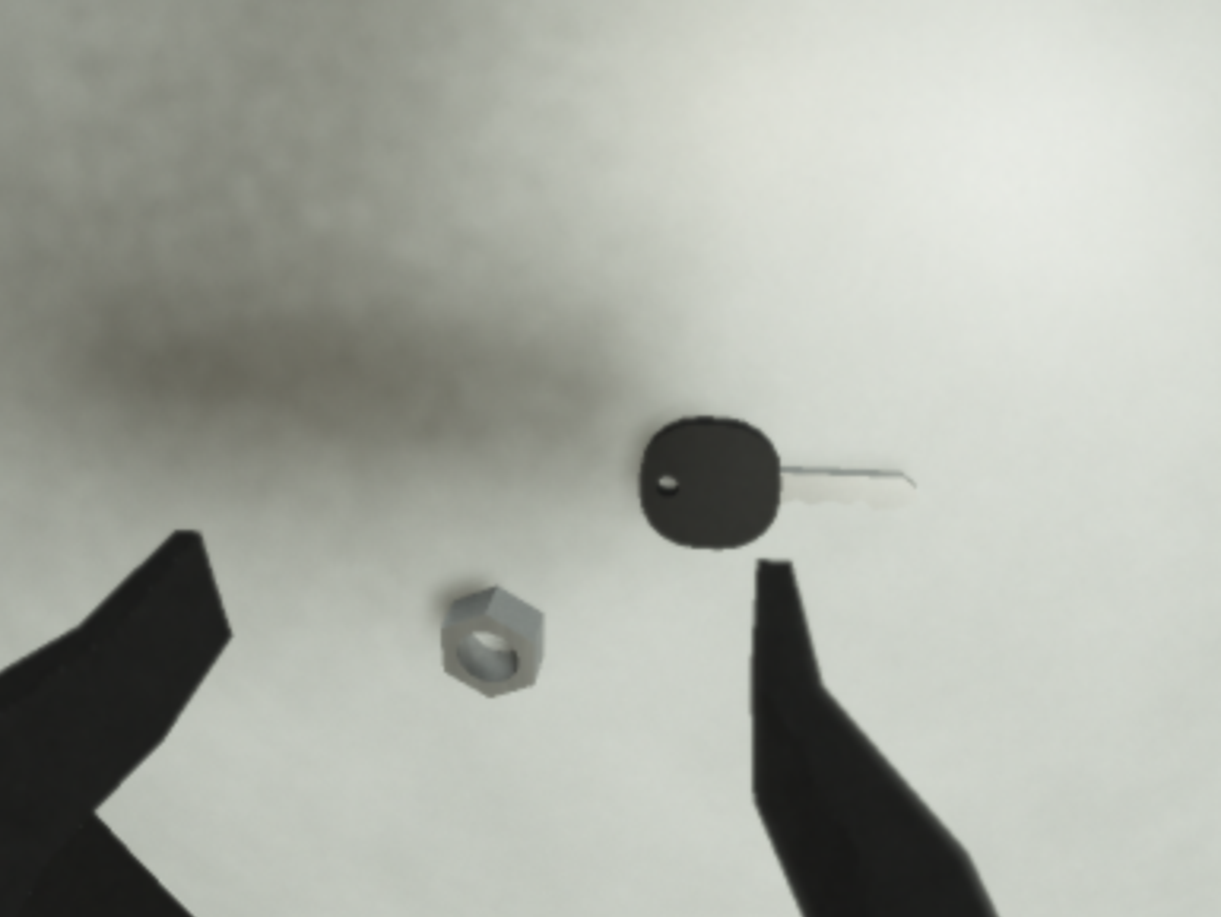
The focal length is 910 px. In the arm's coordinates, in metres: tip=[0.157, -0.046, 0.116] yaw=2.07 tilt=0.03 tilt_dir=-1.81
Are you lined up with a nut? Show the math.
Nut: pixel (483, 658)
Where the gripper would land: (545, 430)
Gap right in the image ≈ -0.017 m
Gap up in the image ≈ -0.051 m
Image right, in the arm's axes = (cos(yaw), sin(yaw)) = (cos(2.07), sin(2.07)) = (-0.479, 0.878)
Image up, in the arm's axes = (-sin(yaw), cos(yaw)) = (-0.878, -0.479)
Move = gap right × image right + gap up × image up = -0.017 × (-0.479, 0.878) + (-0.051) × (-0.878, -0.479) = (0.053, 0.010) m
Goal = tip + move = (0.157, -0.046) + (0.053, 0.010) = (0.210, -0.036) m
Distance to move = √(0.053² + 0.010²) = 0.054 m
Lined up (within 0.02 m)? 0.054 ≥ 0.02, so no
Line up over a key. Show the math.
Key: pixel (743, 483)
Where the gripper would land: (545, 430)
Gap right in the image ≈ 0.036 m
Gap up in the image ≈ -0.007 m
Image right, in the arm's axes = (cos(yaw), sin(yaw)) = (cos(2.07), sin(2.07)) = (-0.479, 0.878)
Image up, in the arm's axes = (-sin(yaw), cos(yaw)) = (-0.878, -0.479)
Move = gap right × image right + gap up × image up = 0.036 × (-0.479, 0.878) + (-0.007) × (-0.878, -0.479) = (-0.011, 0.035) m
Goal = tip + move = (0.157, -0.046) + (-0.011, 0.035) = (0.146, -0.011) m
Distance to move = √((-0.011)² + 0.035²) = 0.037 m
Lined up already (within 0.02 m)? 0.037 ≥ 0.02, so no
